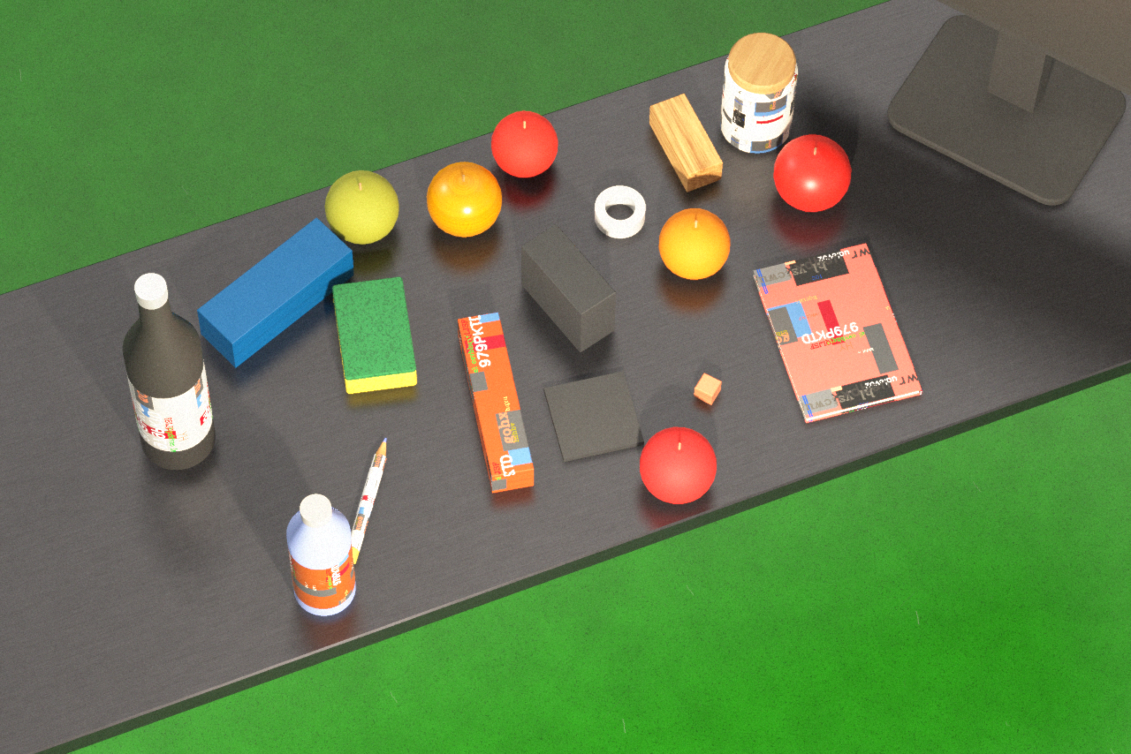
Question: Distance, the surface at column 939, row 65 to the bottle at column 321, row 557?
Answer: 0.92m

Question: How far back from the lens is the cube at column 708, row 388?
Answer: 3.61m

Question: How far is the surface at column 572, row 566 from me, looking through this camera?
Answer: 3.55m

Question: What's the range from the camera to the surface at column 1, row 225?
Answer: 4.54m

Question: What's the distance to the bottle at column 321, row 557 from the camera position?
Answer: 3.40m

